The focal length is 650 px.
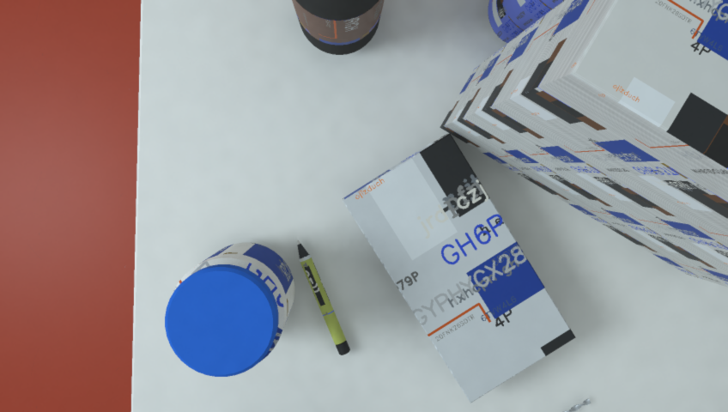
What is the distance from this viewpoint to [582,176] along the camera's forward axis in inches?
13.97

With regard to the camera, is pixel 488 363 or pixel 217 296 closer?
pixel 217 296

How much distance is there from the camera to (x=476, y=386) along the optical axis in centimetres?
46.5

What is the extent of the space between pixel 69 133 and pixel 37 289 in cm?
31.8

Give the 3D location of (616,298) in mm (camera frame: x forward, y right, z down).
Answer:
(500, 193, 71)

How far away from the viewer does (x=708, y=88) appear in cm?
20.3

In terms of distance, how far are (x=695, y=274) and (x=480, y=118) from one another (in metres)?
0.230

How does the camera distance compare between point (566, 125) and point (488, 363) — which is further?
point (488, 363)

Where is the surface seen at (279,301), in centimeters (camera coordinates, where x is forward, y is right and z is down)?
(40.3, -5.2, 5.9)

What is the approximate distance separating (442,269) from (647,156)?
0.230 metres

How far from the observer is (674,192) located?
27.4 centimetres

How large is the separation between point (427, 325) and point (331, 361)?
0.085m

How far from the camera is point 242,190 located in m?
0.487

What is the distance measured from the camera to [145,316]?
49.1 centimetres

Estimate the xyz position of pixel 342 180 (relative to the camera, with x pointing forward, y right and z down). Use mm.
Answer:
(489, -16, -19)

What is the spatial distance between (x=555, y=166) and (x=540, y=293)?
126mm

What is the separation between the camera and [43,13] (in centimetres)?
127.0

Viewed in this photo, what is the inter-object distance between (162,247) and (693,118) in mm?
385

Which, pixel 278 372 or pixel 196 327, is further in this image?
pixel 278 372

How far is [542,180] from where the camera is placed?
0.454m

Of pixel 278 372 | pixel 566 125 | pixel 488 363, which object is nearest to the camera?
pixel 566 125

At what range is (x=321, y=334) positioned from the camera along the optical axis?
495 mm

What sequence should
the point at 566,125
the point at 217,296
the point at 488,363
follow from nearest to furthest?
the point at 566,125 → the point at 217,296 → the point at 488,363
